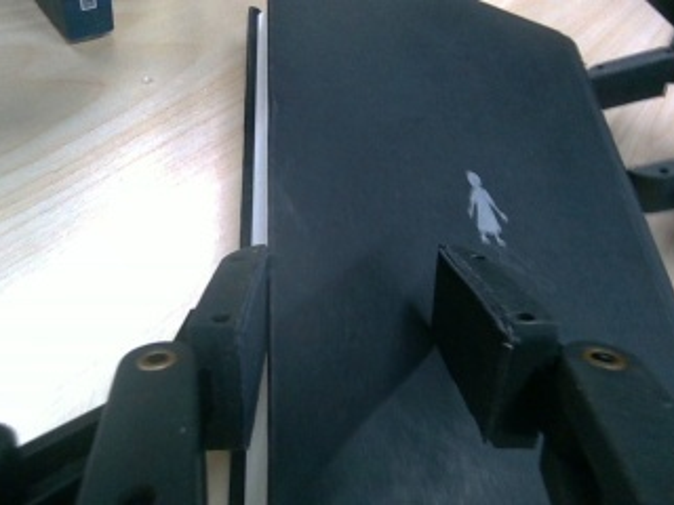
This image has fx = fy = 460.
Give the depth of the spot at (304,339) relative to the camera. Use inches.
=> Its depth is about 3.6 inches.
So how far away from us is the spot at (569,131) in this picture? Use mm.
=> The spot at (569,131) sits about 178 millimeters away.
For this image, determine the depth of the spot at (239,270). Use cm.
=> The camera is 8.7 centimeters from the spot at (239,270).
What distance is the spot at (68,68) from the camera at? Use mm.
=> About 143 millimeters from the camera.
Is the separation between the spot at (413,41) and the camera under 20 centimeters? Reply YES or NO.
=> YES
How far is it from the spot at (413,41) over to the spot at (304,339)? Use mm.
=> About 129 millimeters.
